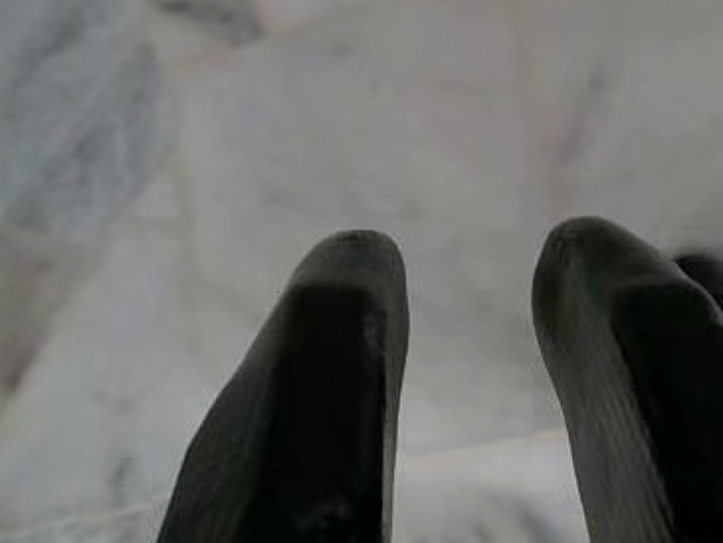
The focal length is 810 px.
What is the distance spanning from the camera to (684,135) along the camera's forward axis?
65.0 centimetres

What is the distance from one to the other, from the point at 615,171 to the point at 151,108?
1.388 ft

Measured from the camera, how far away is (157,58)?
0.754 m

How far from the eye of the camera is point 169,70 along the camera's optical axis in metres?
0.750

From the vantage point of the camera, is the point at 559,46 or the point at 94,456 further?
the point at 94,456

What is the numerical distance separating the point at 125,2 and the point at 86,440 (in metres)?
0.416

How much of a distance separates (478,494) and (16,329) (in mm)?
466

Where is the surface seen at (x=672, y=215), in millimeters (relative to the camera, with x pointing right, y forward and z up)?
(259, 655, 46)

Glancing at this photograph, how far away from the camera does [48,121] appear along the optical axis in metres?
0.791

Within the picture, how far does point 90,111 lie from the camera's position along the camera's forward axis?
77.5 cm

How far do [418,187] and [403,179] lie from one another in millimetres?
16

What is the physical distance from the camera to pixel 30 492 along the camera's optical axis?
0.811 meters

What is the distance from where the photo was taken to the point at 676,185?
2.143 feet

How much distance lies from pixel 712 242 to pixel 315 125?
35.2 cm

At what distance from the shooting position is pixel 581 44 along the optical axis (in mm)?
664

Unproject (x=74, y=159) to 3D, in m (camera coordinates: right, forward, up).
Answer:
(-0.272, 0.780, 0.107)

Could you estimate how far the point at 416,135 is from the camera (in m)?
0.698

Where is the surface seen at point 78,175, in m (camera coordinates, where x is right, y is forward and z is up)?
(-0.267, 0.779, 0.091)

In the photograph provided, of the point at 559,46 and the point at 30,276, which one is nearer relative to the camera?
the point at 559,46

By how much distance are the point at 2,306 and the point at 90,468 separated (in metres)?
0.180
